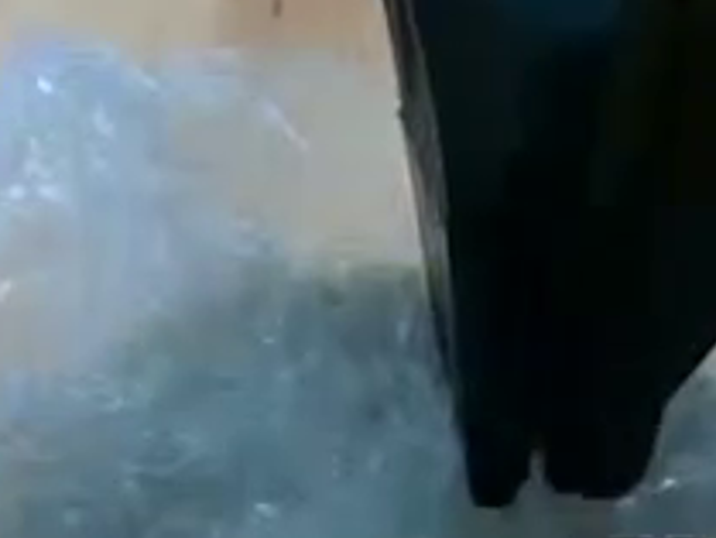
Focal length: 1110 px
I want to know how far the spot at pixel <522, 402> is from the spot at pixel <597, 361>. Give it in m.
0.010 m
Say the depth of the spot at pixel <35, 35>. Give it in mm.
253 mm
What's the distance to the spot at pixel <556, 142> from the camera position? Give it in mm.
96 mm
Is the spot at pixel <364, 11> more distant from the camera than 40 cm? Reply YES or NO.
NO
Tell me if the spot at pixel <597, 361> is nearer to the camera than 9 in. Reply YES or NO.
YES
